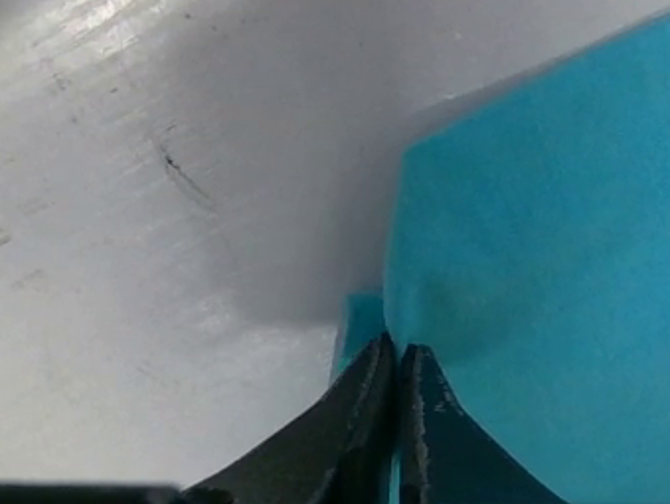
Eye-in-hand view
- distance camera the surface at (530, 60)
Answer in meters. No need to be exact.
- The camera is 0.14 meters from the surface at (530, 60).
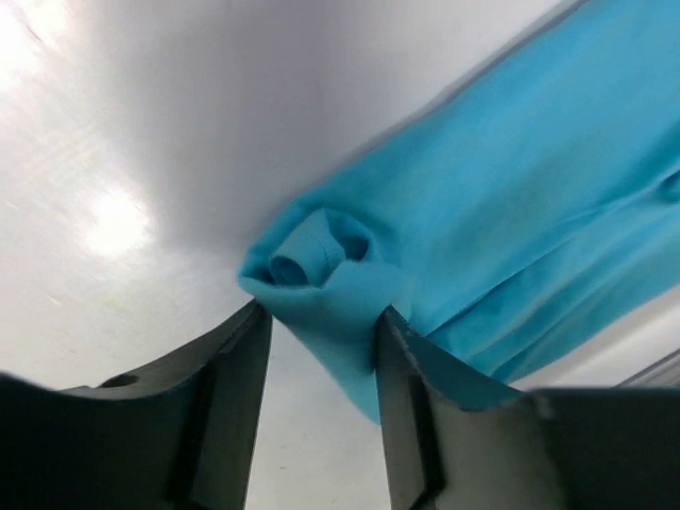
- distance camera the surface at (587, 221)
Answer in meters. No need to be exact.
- The camera is 0.20 meters from the surface at (587, 221).
